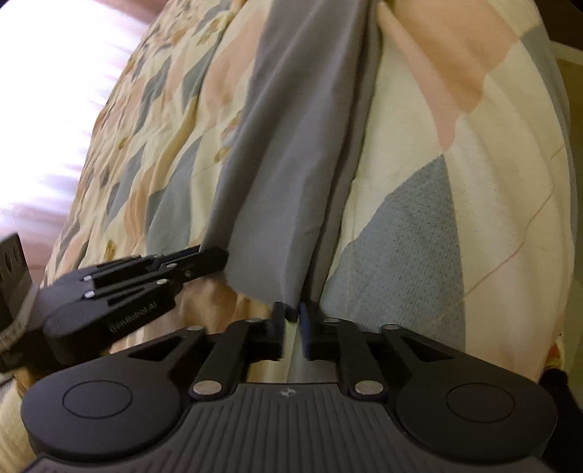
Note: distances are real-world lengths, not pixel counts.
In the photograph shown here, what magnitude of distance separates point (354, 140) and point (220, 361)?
0.479 ft

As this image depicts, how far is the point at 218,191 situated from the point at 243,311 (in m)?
0.09

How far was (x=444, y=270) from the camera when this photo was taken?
0.367 ft

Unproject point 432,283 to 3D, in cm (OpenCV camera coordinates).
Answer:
(6.7, 1.7, 11.5)

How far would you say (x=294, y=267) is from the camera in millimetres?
159

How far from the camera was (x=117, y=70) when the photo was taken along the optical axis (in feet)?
4.36

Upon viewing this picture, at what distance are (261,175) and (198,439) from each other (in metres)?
0.18

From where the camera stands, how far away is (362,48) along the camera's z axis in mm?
154

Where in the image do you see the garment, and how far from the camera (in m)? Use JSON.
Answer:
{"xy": [292, 164], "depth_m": 0.175}

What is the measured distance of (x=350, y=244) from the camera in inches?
6.01

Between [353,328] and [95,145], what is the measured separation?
48.47 inches

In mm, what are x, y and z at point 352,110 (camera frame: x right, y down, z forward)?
(41, -89, 158)

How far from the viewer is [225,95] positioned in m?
0.29

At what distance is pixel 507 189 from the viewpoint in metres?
0.09

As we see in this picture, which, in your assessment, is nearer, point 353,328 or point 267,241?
point 353,328

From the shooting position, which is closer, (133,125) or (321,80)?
(321,80)

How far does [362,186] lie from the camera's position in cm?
15.5

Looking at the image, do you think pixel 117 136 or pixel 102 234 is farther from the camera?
pixel 117 136
